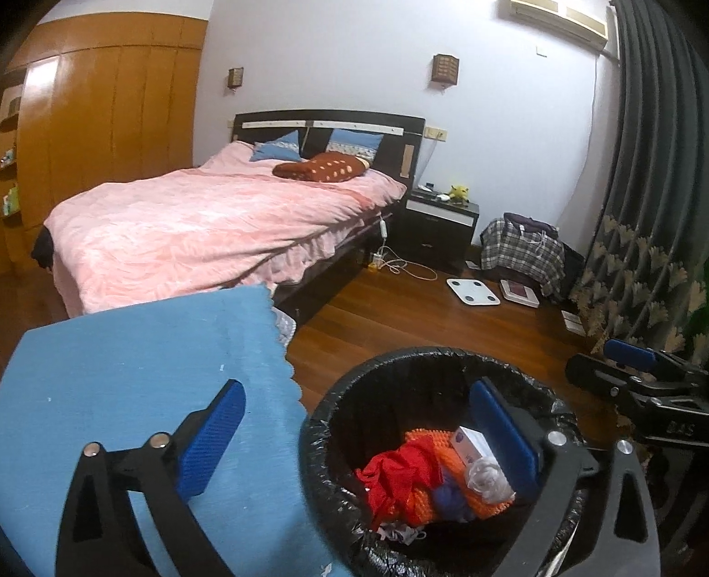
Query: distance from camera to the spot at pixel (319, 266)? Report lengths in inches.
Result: 45.3 inches
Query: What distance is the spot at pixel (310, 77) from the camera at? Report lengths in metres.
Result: 1.909 metres
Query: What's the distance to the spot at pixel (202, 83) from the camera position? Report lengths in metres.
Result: 2.294 metres
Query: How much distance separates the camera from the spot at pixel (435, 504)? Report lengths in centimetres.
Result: 27.9 centimetres
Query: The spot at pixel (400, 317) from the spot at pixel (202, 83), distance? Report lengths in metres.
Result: 3.447 metres
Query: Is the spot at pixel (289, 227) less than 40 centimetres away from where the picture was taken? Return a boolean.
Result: false
